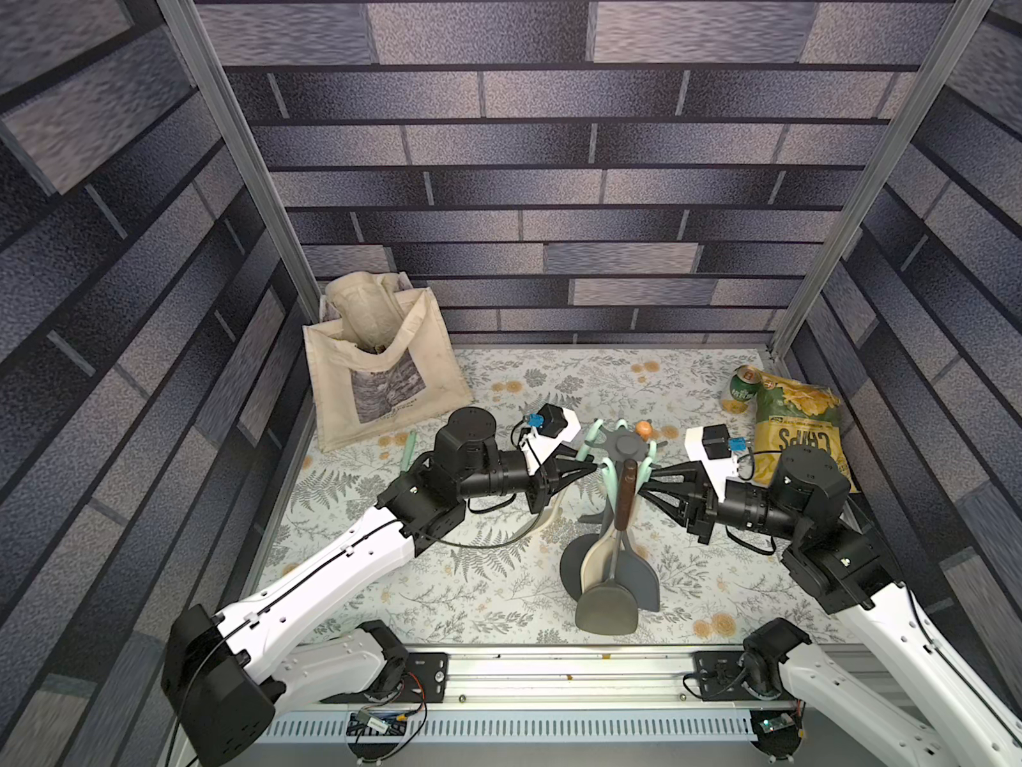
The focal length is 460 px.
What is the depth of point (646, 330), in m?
1.245
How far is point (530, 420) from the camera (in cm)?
54.9
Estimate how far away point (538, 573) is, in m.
0.865
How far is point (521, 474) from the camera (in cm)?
59.1
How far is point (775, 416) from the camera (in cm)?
99.0
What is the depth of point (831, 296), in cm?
106.2
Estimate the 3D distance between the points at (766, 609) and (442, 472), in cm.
66.3
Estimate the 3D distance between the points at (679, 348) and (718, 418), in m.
0.242
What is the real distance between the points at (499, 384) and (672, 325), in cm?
48.8
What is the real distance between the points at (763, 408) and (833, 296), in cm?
31.0
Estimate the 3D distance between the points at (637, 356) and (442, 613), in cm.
76.1
